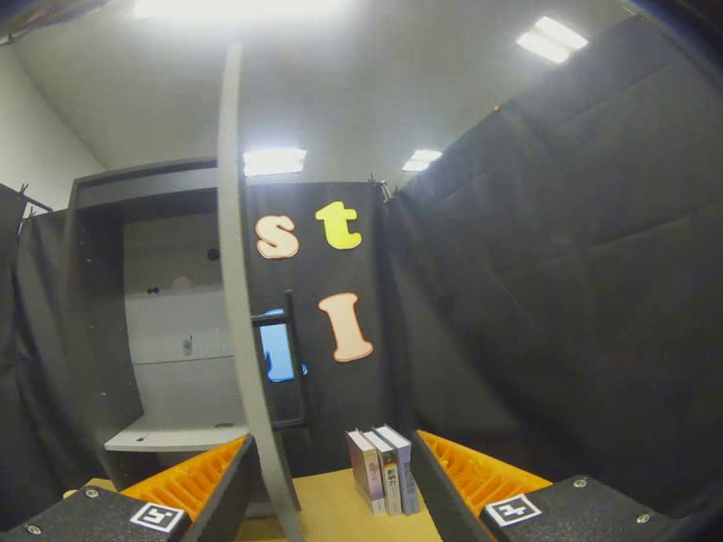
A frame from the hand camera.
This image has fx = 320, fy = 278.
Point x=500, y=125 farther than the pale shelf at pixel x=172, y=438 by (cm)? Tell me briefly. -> Close to 31.1 centimetres.
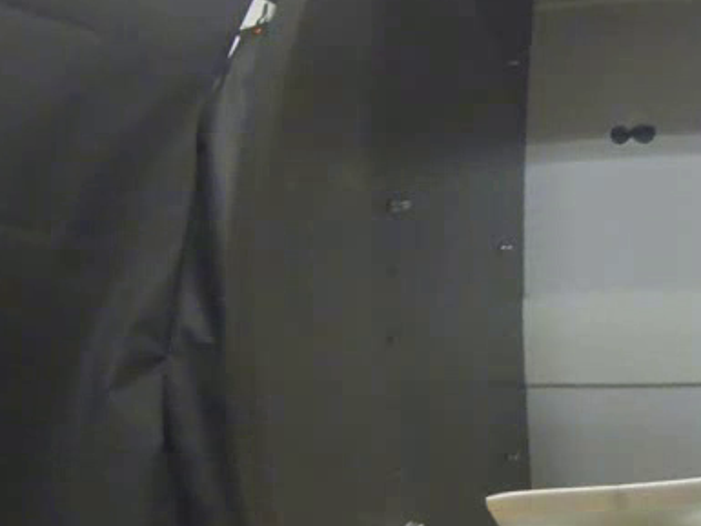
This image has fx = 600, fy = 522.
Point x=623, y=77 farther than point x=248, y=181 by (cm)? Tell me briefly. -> Close to 23.4 centimetres.
